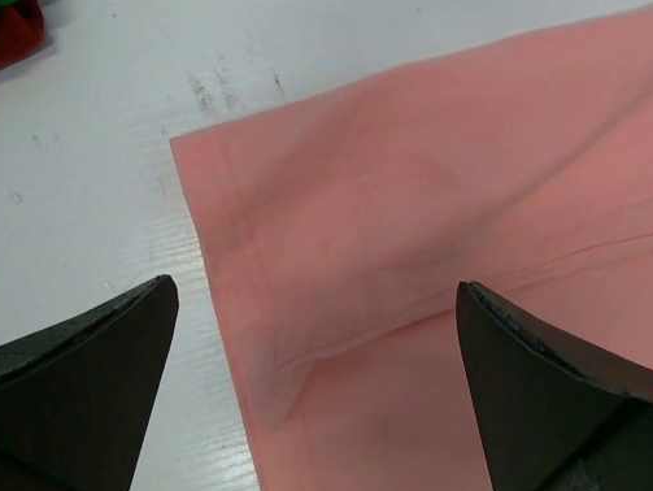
If you measured straight from the point at (x=157, y=400) to the point at (x=187, y=95) with a ruler, what would you get? A rough figure will do.
Answer: roughly 15 centimeters
If you measured straight from the point at (x=282, y=420) to the point at (x=87, y=190) with a ruler, what would you get? A rough figure will do.
Answer: roughly 15 centimeters
If you measured straight from the point at (x=548, y=169) to the point at (x=493, y=64) with a ruler, what would you get? A rough figure will do.
Answer: roughly 6 centimeters
Find the depth of the point at (x=157, y=400). A rough figure will do.
Answer: Roughly 25 centimeters.
Tell me the distance from the camera to the point at (x=187, y=95). A rough figure will do.
Answer: 25 centimeters from the camera.
How far away does the point at (x=371, y=461) sit from the point where this was shot? A rough figure will do.
Answer: It's roughly 25 centimeters from the lens.
